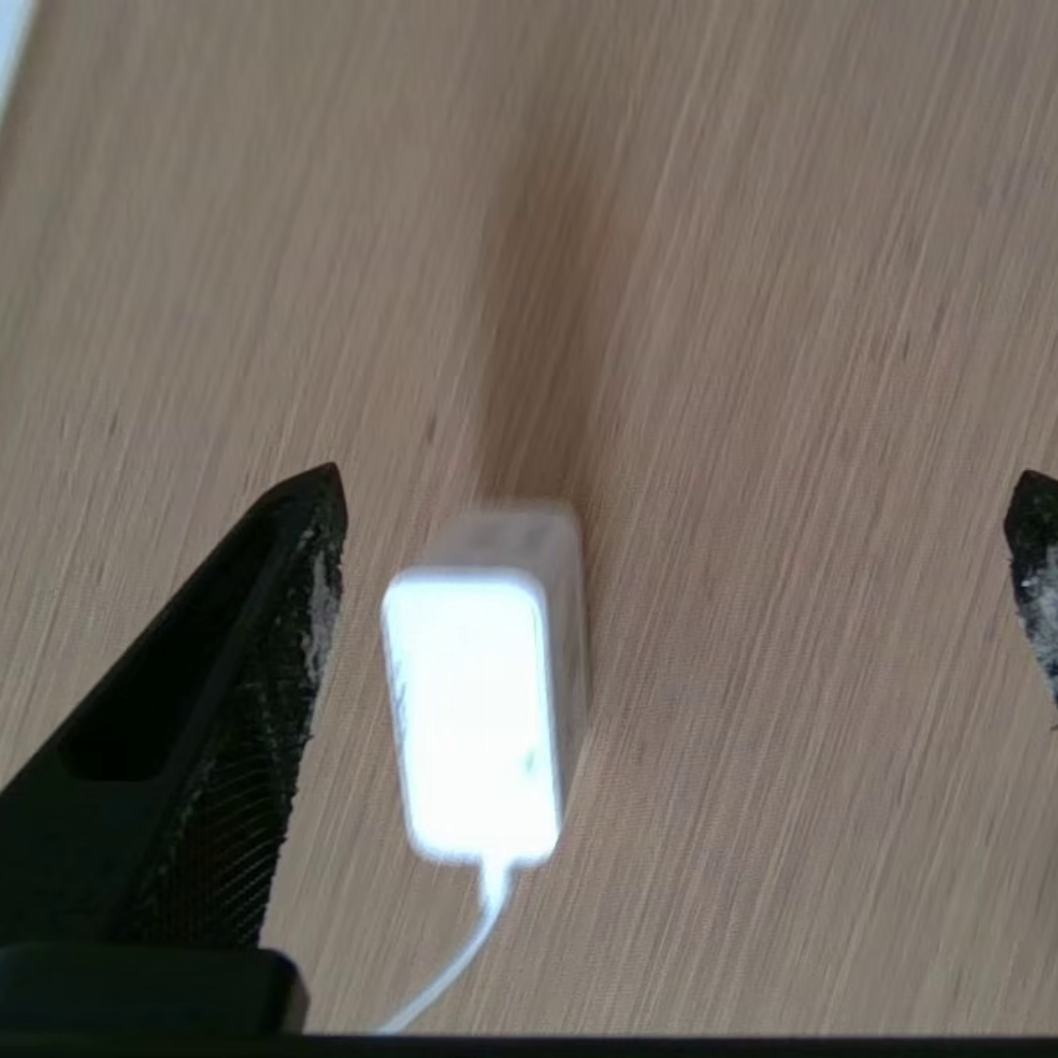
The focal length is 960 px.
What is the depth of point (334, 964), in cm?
21.8
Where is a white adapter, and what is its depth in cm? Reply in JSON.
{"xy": [482, 607], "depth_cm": 15.0}
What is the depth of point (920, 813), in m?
0.201
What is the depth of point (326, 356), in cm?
22.1
